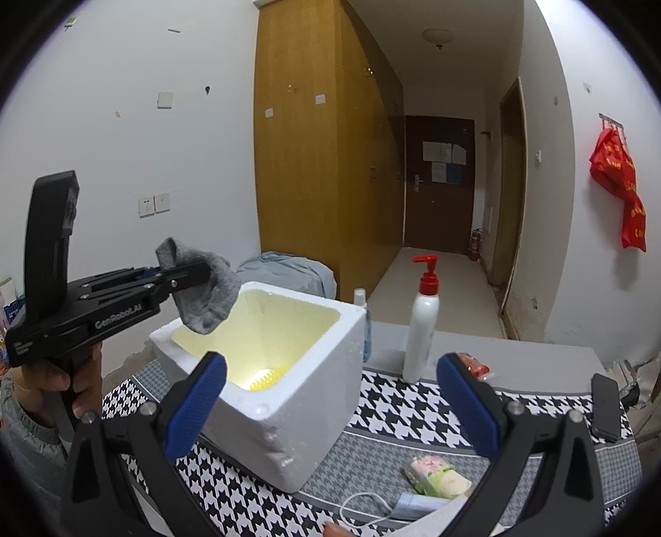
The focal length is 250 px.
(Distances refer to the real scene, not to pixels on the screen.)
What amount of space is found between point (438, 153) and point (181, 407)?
12.823 ft

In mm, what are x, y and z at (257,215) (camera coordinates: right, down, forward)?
(-500, -442, 1625)

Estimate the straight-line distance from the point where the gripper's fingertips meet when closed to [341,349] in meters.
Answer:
0.101

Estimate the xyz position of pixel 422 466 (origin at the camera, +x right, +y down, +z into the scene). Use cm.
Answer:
(10.0, 20.1, 20.8)

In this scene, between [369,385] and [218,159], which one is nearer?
[369,385]

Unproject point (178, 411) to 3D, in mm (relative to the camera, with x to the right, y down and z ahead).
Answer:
(-51, 44, 65)

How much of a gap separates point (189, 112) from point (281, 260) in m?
1.071

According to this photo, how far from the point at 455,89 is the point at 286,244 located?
3432 mm

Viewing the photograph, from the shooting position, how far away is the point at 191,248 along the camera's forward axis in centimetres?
18.1

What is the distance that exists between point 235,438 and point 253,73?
6.259 ft

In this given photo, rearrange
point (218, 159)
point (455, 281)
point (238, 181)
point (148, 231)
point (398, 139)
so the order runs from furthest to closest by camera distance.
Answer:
1. point (398, 139)
2. point (455, 281)
3. point (238, 181)
4. point (218, 159)
5. point (148, 231)

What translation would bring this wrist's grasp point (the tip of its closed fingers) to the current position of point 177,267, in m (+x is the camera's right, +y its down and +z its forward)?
(-0.120, -0.047, 0.040)

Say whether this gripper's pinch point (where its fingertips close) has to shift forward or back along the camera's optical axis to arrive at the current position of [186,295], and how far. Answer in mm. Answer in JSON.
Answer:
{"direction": "forward", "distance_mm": 55}

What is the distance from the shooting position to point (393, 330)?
508 millimetres

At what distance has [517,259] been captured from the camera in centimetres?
161.7

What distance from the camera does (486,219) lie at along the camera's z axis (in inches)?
113.73

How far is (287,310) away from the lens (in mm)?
316

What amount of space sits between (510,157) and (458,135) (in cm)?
130.7

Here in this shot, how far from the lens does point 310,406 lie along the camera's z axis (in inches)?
7.55

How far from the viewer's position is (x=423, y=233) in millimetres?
3627

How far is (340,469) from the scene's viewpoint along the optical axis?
0.238 metres

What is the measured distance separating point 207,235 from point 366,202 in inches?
45.89

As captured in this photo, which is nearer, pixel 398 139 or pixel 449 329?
pixel 449 329

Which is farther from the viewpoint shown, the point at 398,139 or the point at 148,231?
the point at 398,139

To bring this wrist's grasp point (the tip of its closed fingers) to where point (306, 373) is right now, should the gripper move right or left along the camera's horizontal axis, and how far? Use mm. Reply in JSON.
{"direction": "left", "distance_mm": 20}

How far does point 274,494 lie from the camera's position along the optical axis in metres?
0.203

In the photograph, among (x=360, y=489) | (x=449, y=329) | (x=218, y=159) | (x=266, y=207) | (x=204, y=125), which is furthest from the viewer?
(x=449, y=329)
